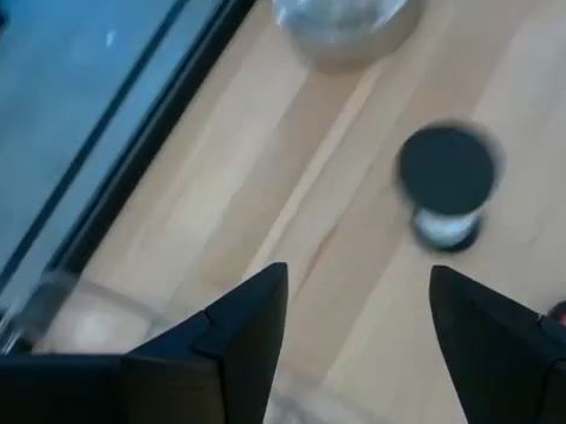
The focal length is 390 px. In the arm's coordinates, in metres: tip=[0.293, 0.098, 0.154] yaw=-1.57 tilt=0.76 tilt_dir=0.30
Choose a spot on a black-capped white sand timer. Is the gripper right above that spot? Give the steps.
Black-capped white sand timer: pixel (447, 185)
Where the gripper would land: (404, 327)
Gap right in the picture ≈ 0.032 m
Gap up in the picture ≈ 0.052 m
Picture right, in the arm's axes = (cos(yaw), sin(yaw)) = (cos(-1.57), sin(-1.57)) = (0.001, -1.000)
Picture up, in the arm's axes = (-sin(yaw), cos(yaw)) = (1.000, 0.001)
Move = gap right × picture right + gap up × picture up = 0.032 × (0.001, -1.000) + 0.052 × (1.000, 0.001) = (0.052, -0.032) m
Goal = tip + move = (0.293, 0.098) + (0.052, -0.032) = (0.345, 0.066) m
Length of the move = √(0.052² + (-0.032)²) = 0.061 m
Lined up (within 0.02 m)? 0.061 ≥ 0.02, so no
